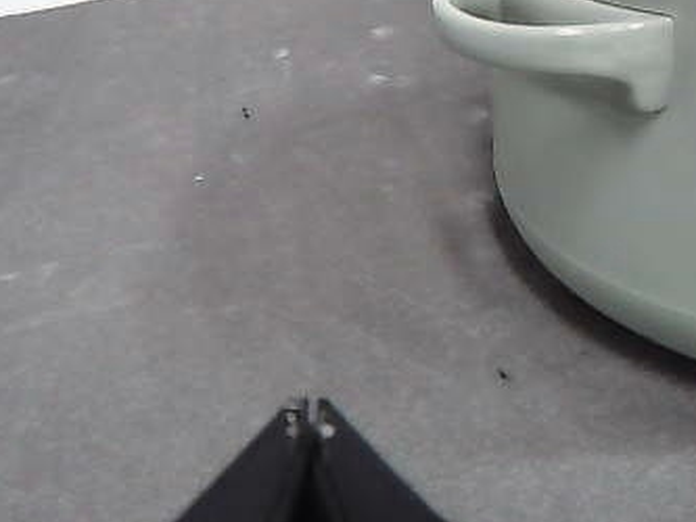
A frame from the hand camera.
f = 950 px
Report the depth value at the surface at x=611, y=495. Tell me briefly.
The distance between the lens and the surface at x=611, y=495 is 26.5 cm.
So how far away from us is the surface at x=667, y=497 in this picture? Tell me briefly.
The surface at x=667, y=497 sits 26.1 cm from the camera.
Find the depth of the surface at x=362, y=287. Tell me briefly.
The distance from the camera to the surface at x=362, y=287 is 36.3 cm.
